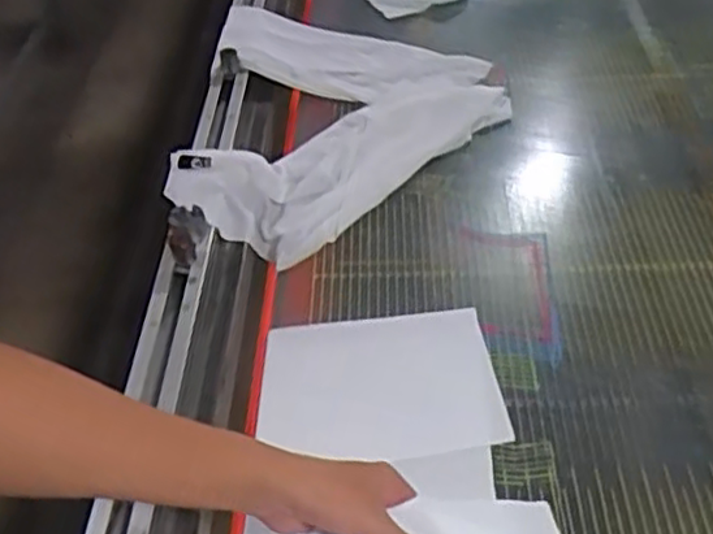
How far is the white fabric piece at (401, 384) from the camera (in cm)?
78.1
